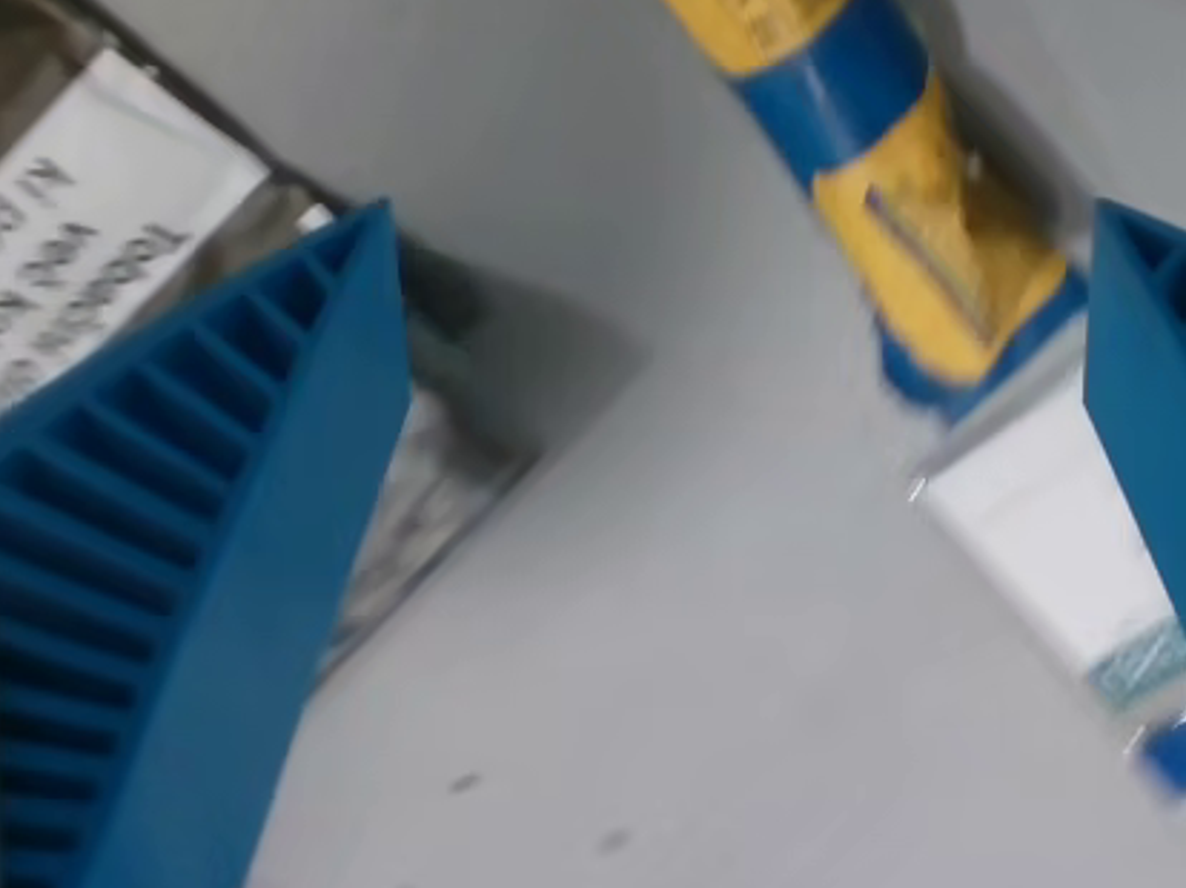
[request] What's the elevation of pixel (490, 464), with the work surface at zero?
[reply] Approx. 2.9 cm
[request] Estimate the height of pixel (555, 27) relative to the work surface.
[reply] Approx. 0.0 cm
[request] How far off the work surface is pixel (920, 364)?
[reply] Approx. 2.7 cm
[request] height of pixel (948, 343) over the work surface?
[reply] Approx. 3.0 cm
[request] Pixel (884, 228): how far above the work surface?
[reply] Approx. 3.2 cm
